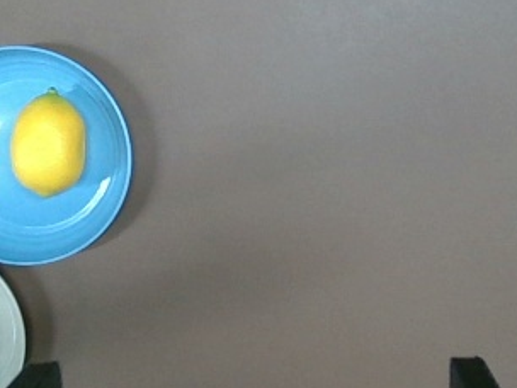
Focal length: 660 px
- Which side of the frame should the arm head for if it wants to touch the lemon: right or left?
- Left
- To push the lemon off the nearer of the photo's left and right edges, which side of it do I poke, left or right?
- Right
